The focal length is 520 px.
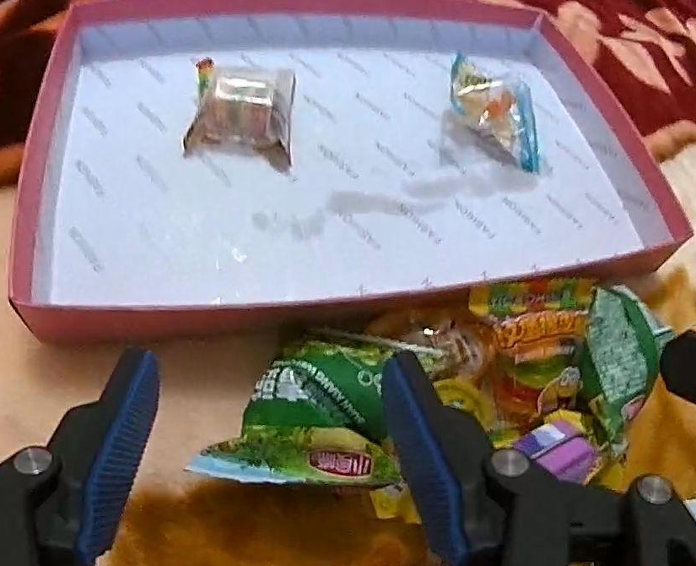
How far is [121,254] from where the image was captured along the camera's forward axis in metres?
0.179

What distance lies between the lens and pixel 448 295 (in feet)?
0.549

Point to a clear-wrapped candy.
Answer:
(241,111)

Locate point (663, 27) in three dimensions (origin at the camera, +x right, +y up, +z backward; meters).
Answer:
(0.338, 0.244, -0.412)

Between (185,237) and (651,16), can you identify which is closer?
(185,237)

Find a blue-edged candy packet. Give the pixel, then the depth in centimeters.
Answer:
[495, 111], 24.3 centimeters

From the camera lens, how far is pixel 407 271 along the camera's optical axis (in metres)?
0.201

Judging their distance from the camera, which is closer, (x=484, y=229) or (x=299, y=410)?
(x=299, y=410)

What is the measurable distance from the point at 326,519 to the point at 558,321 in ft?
0.327

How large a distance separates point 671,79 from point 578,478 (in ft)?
1.230

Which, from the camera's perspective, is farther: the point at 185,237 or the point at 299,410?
the point at 185,237

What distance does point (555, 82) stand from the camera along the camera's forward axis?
284 mm

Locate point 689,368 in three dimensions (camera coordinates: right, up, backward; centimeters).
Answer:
(9.9, -2.7, -12.3)

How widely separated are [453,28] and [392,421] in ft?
0.818

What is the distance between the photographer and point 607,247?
23.1cm

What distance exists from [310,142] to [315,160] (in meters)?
0.011

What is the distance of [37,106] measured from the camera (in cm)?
16.6

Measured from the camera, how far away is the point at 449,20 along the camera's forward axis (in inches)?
10.74

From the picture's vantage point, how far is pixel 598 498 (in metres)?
0.079

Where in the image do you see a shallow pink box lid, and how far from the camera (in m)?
(34,191), 0.158 m
